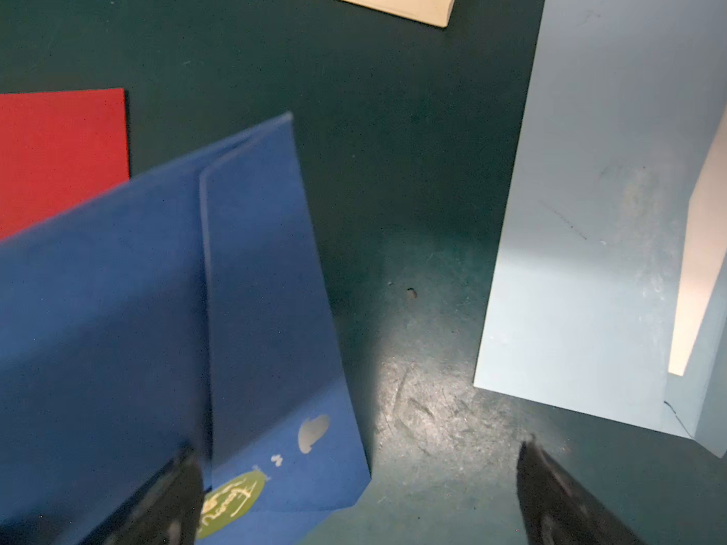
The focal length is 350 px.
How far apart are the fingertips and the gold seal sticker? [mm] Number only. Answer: 55
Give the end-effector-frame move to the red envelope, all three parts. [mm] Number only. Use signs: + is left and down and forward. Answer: (201, -61, 183)
